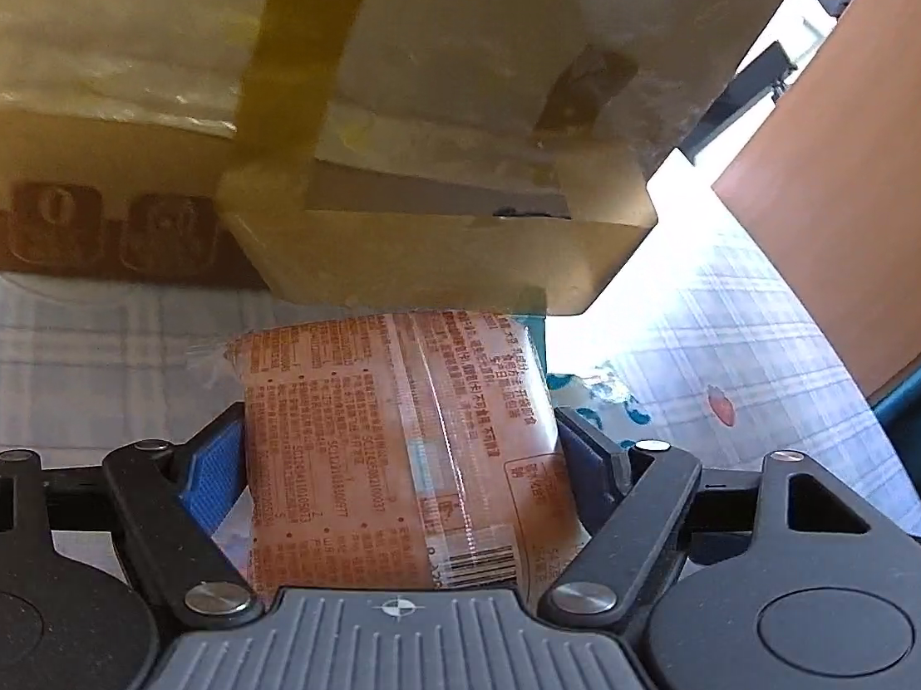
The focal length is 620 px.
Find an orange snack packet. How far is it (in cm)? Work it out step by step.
Position in the image: (404, 455)
Edges: (247, 478), (558, 448)
Span in pixels = √((558 - 247)² + (478 - 448)²) = 312 px
True span ≈ 6.4 cm
Distance = focal length · true span / span in pixels = 620 · 6.4 / 312 = 12.7 cm
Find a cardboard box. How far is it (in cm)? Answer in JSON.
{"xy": [80, 173], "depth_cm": 19.1}
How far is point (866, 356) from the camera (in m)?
0.460
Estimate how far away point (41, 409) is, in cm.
19.1
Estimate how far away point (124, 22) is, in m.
0.156
